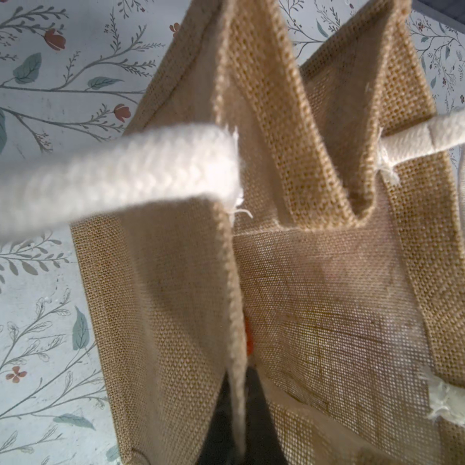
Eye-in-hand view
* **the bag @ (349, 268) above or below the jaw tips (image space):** above
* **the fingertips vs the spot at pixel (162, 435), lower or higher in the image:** higher
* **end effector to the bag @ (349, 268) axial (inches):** 3
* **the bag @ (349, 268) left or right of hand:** right
